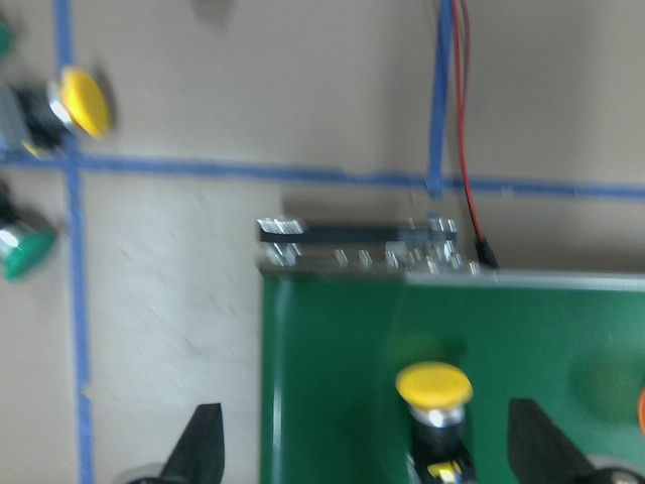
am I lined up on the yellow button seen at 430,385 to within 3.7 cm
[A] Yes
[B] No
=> [B]
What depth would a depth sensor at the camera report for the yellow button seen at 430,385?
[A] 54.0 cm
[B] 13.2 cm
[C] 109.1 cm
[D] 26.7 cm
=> [D]
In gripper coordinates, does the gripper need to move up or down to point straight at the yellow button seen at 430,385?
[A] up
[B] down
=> [B]
